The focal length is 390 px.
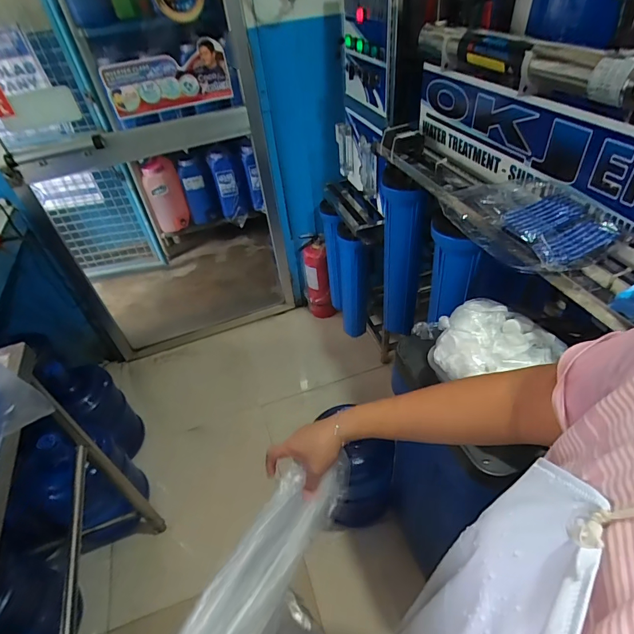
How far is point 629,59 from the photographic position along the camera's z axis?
48.5cm

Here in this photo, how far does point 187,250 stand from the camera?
2.587 metres

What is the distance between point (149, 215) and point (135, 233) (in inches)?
5.37

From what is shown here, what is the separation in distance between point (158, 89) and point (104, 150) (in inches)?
10.50

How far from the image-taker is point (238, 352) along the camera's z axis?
201.5cm

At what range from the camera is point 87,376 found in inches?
52.84

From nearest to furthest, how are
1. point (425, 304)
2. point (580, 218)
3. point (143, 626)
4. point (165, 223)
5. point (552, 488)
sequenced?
point (552, 488), point (580, 218), point (143, 626), point (425, 304), point (165, 223)

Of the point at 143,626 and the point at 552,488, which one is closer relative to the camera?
the point at 552,488

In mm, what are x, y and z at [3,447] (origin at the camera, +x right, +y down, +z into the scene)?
(-502, 208, 625)

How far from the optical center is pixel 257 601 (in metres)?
0.408

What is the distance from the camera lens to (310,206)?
168.0 cm

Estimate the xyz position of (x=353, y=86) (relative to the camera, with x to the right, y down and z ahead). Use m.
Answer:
(0.117, -0.744, 1.263)

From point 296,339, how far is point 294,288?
0.276 metres

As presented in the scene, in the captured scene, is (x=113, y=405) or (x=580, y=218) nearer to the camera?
(x=580, y=218)

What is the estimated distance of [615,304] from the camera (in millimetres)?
480

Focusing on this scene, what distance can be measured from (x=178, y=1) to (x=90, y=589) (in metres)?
1.783

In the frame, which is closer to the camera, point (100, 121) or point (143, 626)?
point (143, 626)

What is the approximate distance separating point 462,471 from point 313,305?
138.1 centimetres

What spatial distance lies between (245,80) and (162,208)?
113.0 cm

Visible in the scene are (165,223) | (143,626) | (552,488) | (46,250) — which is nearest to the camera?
(552,488)

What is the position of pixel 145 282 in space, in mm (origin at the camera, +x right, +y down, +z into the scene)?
(-1037, -210, 2368)

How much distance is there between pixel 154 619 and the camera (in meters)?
1.142

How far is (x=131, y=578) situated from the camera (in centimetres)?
118.6
